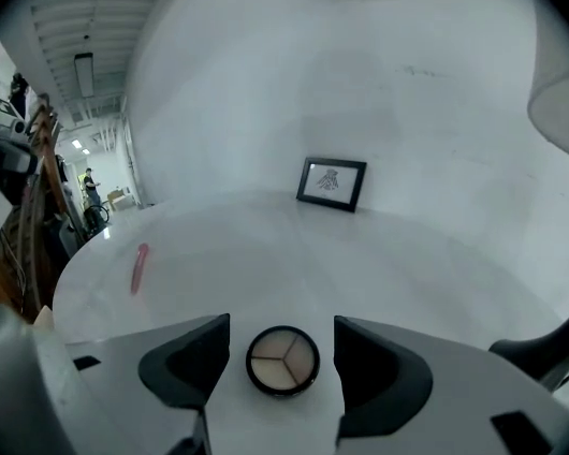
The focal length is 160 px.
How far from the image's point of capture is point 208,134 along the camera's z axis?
2.045 feet

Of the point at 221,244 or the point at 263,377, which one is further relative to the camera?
the point at 221,244

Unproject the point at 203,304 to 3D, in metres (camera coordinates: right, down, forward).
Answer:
(-0.084, 0.078, 0.145)

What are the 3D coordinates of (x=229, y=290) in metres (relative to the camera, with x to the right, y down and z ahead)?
(-0.061, 0.068, 0.164)

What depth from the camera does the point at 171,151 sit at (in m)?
0.928

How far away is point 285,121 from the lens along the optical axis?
410 millimetres

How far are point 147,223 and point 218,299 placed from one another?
34.5cm

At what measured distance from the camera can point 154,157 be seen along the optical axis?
3.991ft

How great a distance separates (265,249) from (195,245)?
0.393 ft

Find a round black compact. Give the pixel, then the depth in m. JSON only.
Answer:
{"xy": [282, 358], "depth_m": 0.088}

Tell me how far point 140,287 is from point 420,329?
1.044 ft

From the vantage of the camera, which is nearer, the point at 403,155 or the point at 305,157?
the point at 403,155

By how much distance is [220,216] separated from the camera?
0.352 meters

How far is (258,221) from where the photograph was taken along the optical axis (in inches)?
12.55

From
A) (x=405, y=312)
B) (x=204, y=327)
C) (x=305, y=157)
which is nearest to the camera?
(x=204, y=327)

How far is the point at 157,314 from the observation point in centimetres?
12.7

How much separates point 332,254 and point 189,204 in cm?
43.8

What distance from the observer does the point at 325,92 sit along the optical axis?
0.318m
